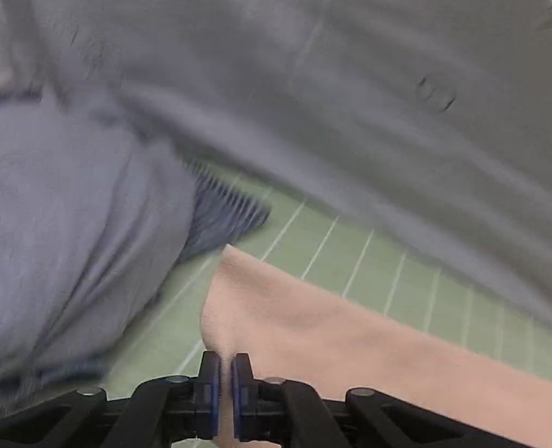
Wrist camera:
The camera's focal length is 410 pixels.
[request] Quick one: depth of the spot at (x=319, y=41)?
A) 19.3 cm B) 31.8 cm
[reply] B
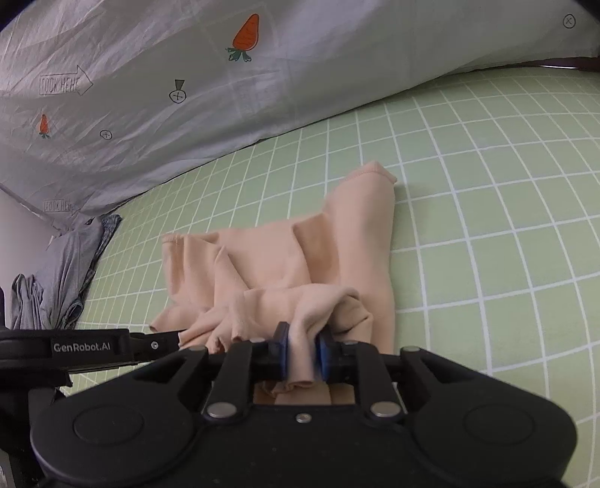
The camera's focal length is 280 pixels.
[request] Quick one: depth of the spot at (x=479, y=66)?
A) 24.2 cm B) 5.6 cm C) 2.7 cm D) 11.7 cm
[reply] A
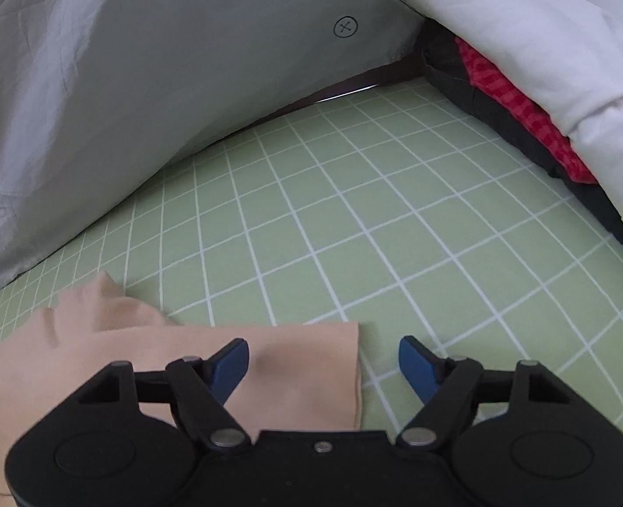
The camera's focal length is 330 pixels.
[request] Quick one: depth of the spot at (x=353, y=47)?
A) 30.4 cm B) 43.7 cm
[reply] A
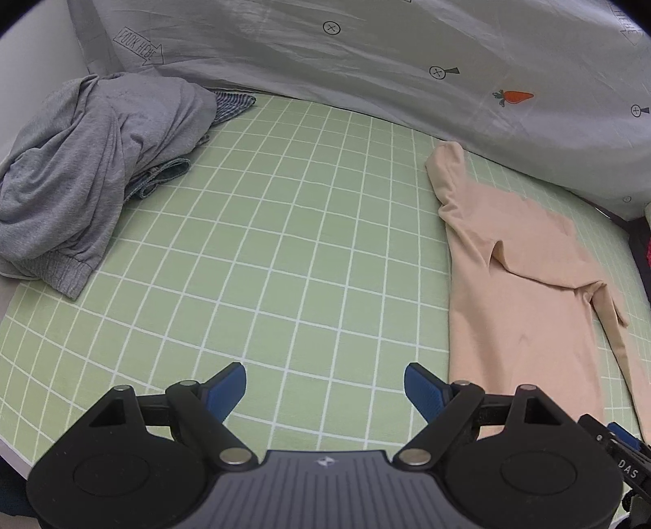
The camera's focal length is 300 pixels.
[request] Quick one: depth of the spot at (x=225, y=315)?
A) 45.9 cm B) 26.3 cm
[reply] B
